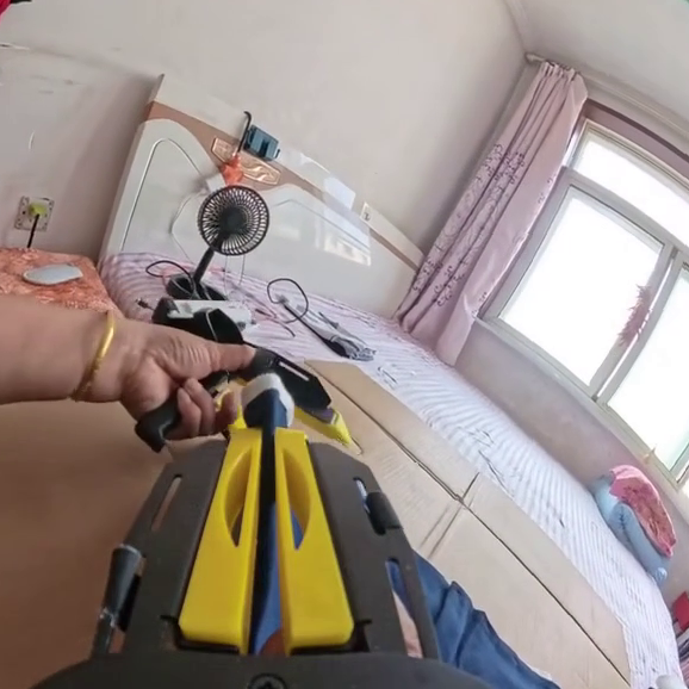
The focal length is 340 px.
Next, the distance between the surface at [157, 259] and the surface at [545, 461]. Measure in cm. Answer: 343
between the surface at [337, 309] and the surface at [157, 259] which is further from camera Answer: surface at [337, 309]
Of the surface at [374, 265] and the surface at [330, 370], which has the smaller depth? Answer: surface at [330, 370]
Check the photo: how much farther is the surface at [545, 461] than the surface at [63, 557]? Measure in cm. Answer: 252
Distance of the surface at [59, 165] from the lens? Measure in cm. Answer: 127
If you stretched a string from the surface at [337, 309] straight to the surface at [63, 557], how long would it be? Measure in cm. Answer: 277
Give the 3D distance separating the surface at [330, 370] and the surface at [59, 165]. Measure in cm. Answer: 179
